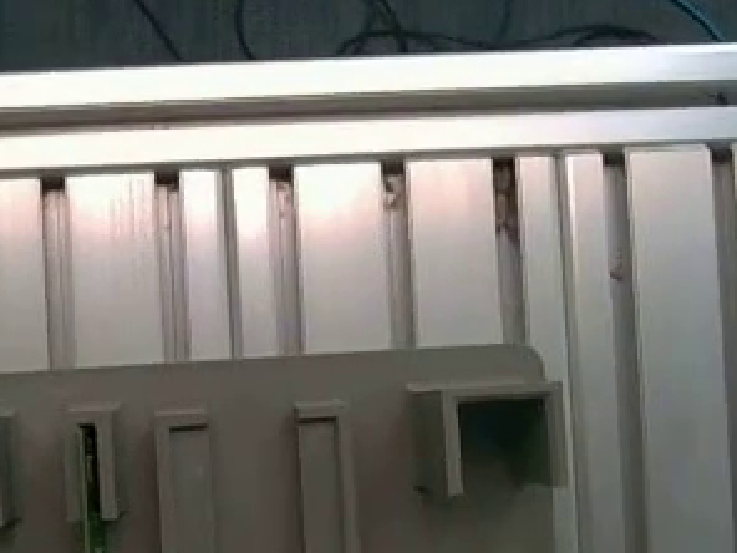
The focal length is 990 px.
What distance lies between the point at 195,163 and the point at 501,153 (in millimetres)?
109

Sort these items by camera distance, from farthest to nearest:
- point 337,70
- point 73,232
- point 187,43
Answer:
point 187,43, point 337,70, point 73,232

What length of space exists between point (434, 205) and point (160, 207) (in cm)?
9.7

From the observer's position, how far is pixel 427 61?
14.43 inches

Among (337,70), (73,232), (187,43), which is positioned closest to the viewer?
(73,232)

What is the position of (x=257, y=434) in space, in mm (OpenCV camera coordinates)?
(-37, 53, 330)

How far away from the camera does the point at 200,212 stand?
0.346 meters

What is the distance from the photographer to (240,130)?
0.352 metres

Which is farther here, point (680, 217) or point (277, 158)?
point (680, 217)

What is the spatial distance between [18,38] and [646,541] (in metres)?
1.045

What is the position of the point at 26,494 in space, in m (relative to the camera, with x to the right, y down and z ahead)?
(-0.115, 0.073, 0.315)

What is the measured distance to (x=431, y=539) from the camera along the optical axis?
33.7 cm

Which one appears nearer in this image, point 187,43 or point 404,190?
point 404,190

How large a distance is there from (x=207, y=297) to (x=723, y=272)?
0.187m

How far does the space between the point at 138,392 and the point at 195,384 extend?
2.0 cm

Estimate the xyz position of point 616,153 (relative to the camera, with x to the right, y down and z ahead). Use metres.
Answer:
(0.088, -0.043, 0.378)

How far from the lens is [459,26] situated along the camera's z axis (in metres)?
1.281

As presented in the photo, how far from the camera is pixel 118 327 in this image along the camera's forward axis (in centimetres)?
33.5

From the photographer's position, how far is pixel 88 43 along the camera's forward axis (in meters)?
1.194

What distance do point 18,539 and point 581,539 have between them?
0.196 m

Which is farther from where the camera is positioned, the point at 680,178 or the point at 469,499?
the point at 680,178

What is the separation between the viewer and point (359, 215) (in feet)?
1.167

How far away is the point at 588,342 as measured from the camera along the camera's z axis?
0.365 m
